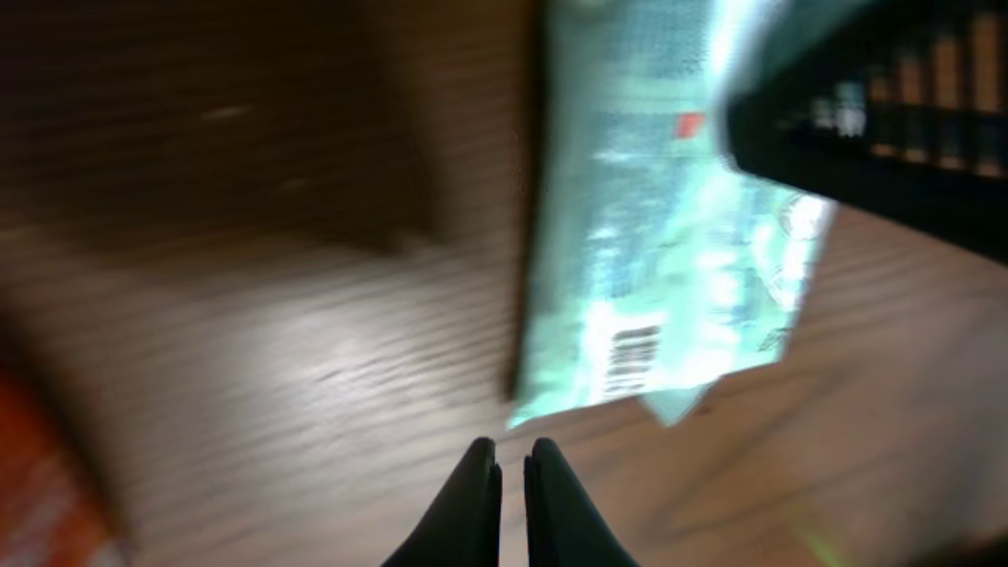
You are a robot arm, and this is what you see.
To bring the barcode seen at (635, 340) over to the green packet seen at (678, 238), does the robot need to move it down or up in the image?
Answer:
up
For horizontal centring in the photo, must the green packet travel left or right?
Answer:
left
